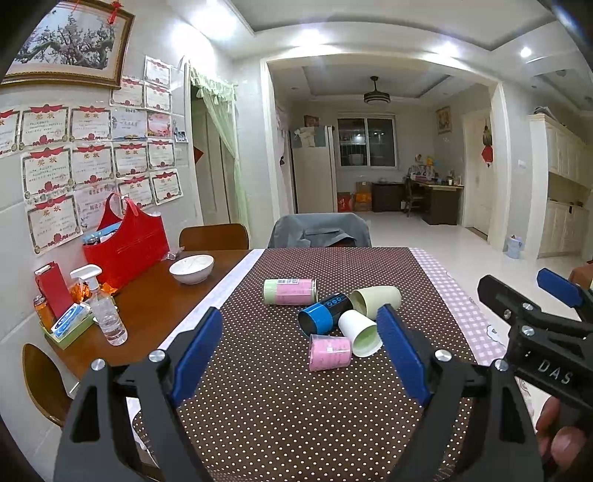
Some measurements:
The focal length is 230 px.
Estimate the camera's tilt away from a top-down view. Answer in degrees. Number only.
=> 72
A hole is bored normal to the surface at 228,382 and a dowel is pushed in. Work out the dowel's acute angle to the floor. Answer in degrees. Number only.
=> 90
